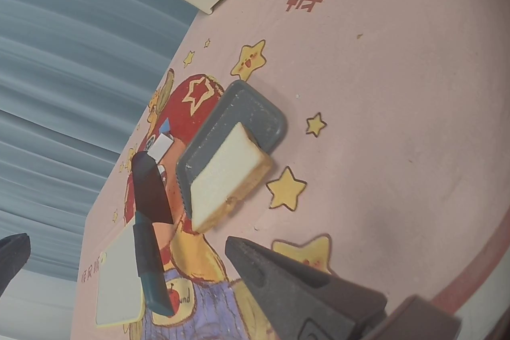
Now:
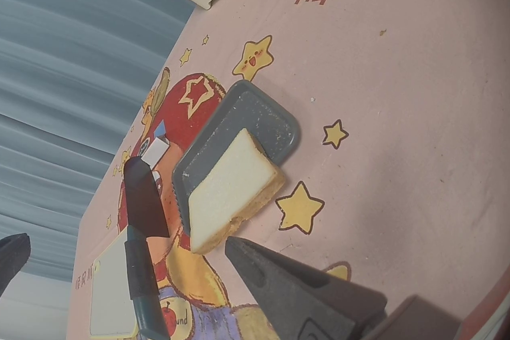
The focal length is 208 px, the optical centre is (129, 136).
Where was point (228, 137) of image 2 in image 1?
[226, 130]
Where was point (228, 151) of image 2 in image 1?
[225, 143]
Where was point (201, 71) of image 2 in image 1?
[202, 72]
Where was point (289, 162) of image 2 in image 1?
[277, 150]
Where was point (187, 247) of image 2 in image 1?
[189, 231]
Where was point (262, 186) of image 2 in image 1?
[253, 168]
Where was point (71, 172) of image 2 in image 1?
[76, 170]
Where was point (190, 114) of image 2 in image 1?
[192, 111]
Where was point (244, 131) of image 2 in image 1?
[239, 124]
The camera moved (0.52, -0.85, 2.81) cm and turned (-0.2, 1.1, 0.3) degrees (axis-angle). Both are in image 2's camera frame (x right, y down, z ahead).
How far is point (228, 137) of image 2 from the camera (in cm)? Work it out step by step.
Same point in image 1: (226, 130)
Lens distortion: too large to triangulate
Estimated depth ≈ 20.2 cm
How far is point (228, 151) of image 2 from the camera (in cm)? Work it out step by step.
Same point in image 1: (225, 143)
Lens distortion: too large to triangulate
Estimated depth ≈ 18.6 cm
